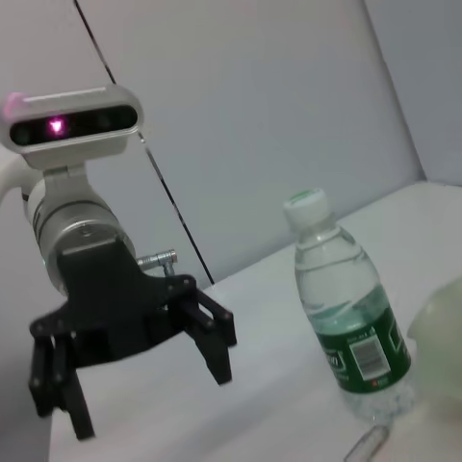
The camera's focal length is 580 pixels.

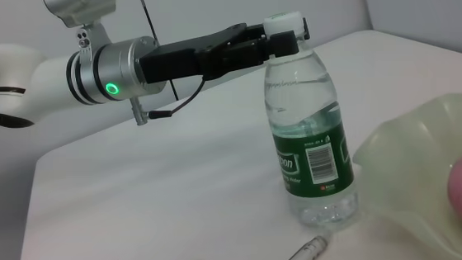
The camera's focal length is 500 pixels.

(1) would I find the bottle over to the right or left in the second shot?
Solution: Right
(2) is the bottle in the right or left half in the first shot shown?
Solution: Right
